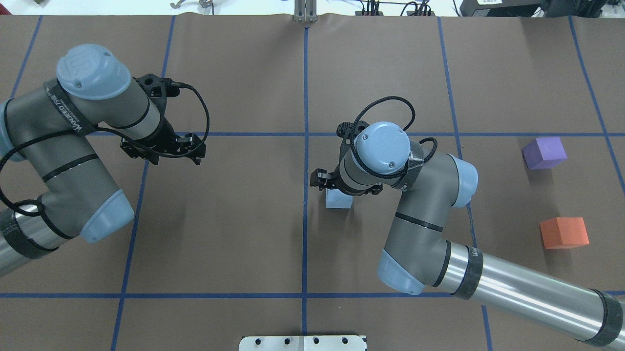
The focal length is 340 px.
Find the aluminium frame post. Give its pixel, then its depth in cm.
(305, 11), 99.1 cm
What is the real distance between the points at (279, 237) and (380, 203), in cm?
25.8
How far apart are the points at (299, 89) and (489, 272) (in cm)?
66.0
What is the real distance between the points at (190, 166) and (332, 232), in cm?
39.2
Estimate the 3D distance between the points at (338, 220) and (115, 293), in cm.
52.3
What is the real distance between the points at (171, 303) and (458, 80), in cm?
93.2
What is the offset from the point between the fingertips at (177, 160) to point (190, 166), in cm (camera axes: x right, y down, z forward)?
-1.4, 1.1, 11.9
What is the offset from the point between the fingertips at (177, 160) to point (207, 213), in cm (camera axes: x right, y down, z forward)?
4.0, 12.5, 8.0
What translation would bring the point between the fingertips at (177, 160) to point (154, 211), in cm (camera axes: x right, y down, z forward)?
-8.9, 12.0, 8.2
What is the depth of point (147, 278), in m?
0.764
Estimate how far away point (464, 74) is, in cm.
97.3
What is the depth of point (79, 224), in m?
0.471
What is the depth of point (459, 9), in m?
1.185
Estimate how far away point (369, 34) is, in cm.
102.1
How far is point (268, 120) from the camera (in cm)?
91.3
